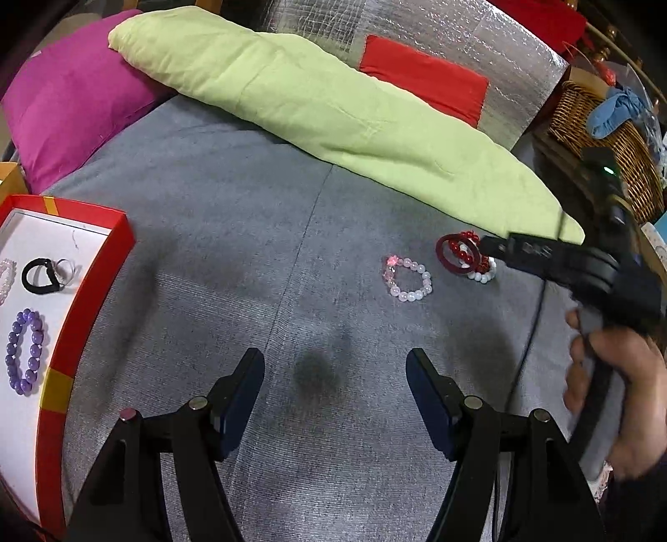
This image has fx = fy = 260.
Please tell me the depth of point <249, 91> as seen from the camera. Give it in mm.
around 215 mm

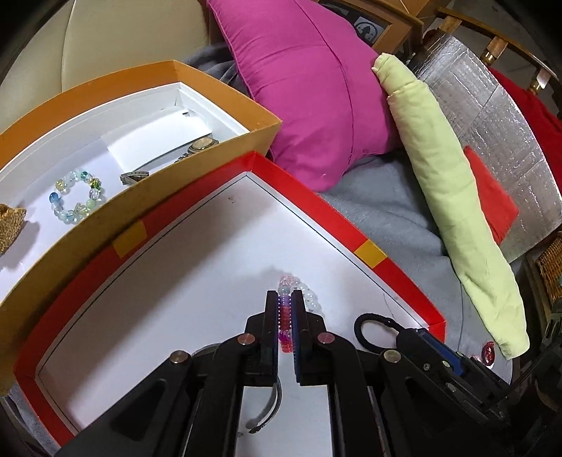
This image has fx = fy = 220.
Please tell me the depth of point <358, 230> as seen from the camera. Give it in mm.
around 173 mm

